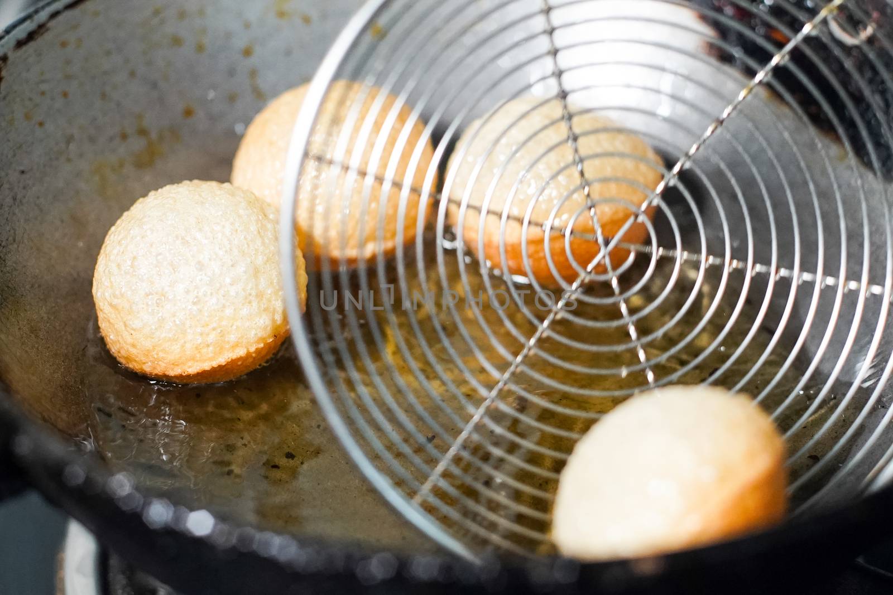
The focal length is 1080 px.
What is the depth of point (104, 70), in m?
0.324
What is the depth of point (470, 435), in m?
0.293
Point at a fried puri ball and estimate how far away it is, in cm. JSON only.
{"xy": [670, 475], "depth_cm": 23.1}
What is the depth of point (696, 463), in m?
0.230
